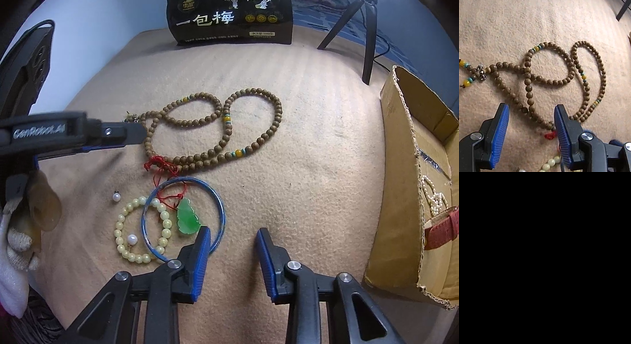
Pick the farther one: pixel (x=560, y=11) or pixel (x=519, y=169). pixel (x=560, y=11)
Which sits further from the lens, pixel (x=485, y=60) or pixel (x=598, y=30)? pixel (x=598, y=30)
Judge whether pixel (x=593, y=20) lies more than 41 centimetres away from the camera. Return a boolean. false
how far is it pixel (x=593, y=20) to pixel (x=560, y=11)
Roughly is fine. 8 centimetres
